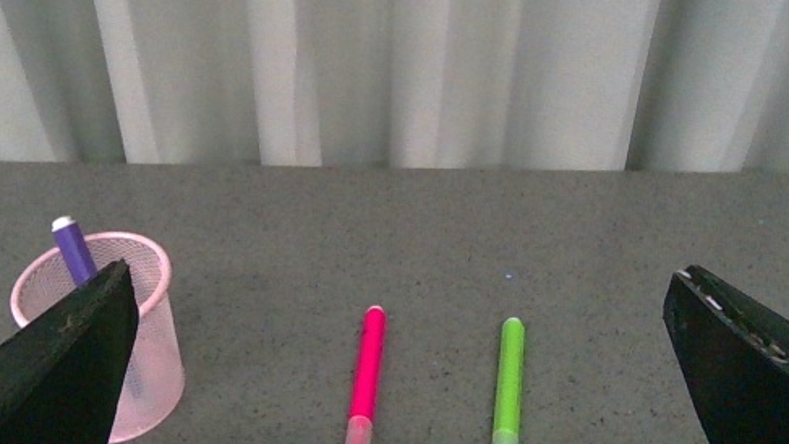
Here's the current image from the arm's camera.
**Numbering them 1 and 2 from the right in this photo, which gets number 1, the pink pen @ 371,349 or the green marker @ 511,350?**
the green marker

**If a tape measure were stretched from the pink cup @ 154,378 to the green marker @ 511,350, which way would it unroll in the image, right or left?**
right

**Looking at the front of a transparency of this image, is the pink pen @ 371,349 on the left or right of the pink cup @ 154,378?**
right

